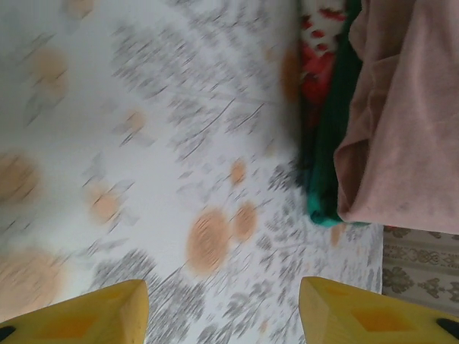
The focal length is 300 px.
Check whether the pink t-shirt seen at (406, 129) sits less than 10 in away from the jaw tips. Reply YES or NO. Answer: YES
